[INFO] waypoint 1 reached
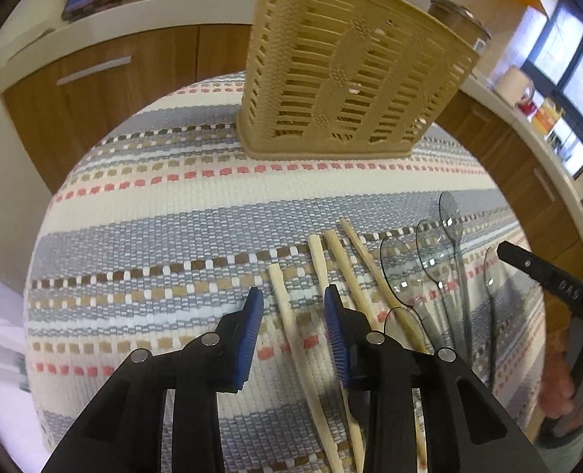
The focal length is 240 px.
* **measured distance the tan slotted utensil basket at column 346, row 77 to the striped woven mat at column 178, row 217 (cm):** 14.0
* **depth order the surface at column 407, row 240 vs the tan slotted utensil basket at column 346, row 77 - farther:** surface at column 407, row 240
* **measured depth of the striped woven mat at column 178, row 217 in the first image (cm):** 14.1
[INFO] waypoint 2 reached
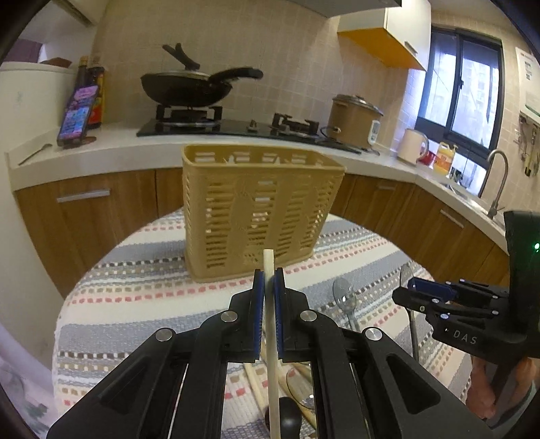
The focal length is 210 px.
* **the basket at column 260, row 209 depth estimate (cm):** 20.7
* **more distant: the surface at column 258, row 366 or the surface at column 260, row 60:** surface at column 260, row 60
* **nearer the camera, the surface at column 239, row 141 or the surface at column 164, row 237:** surface at column 164, row 237
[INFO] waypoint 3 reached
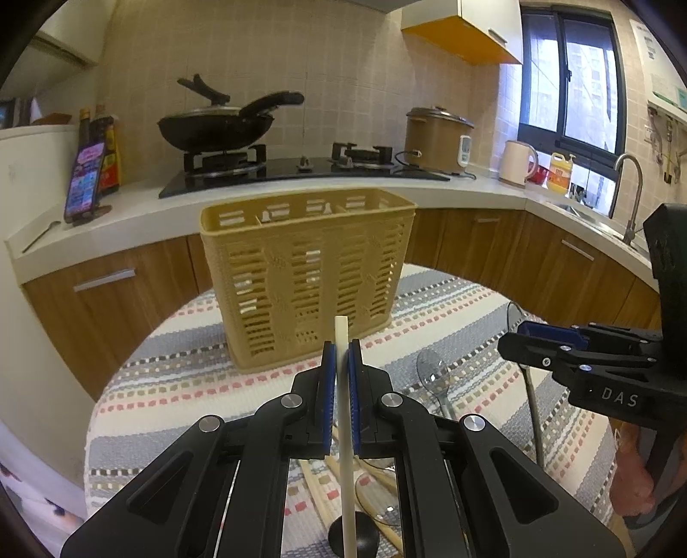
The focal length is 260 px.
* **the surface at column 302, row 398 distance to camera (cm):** 8.1
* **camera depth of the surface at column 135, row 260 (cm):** 33.2
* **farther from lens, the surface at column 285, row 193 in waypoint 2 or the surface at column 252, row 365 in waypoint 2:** surface at column 285, row 193 in waypoint 2
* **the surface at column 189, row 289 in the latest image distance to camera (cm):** 41.4
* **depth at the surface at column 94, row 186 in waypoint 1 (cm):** 13.3
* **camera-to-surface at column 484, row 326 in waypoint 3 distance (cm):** 31.0
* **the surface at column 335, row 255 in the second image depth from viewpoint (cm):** 32.5
